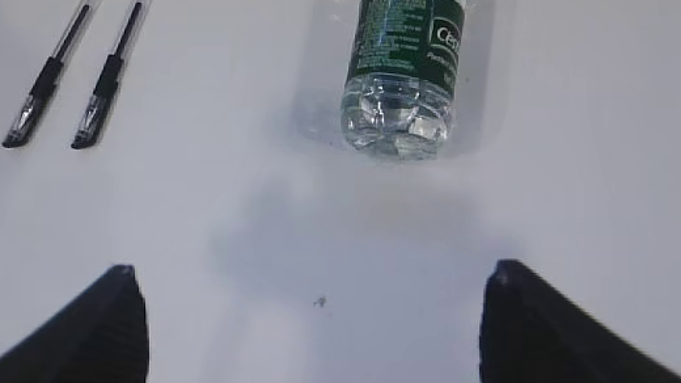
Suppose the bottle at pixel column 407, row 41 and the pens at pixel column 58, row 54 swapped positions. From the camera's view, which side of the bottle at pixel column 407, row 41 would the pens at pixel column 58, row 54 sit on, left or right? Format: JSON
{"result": "right"}
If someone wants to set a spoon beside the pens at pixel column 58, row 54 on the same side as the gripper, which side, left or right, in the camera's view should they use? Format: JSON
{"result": "right"}
